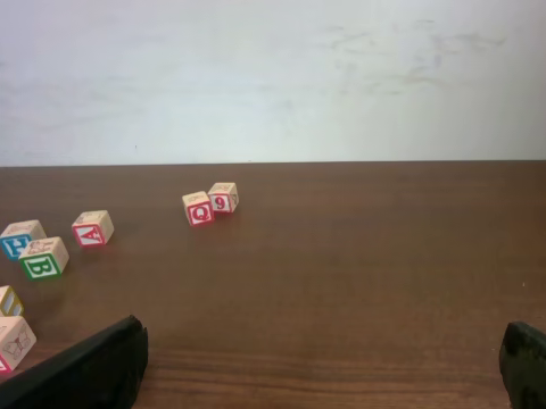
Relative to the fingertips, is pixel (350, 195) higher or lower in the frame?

higher

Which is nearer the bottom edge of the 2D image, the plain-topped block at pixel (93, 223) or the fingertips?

the fingertips

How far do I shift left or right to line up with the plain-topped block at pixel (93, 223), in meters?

0.26 meters left

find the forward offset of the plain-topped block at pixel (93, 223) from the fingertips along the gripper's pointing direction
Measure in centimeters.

30 centimeters

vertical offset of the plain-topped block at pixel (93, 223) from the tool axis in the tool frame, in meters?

0.12 meters down

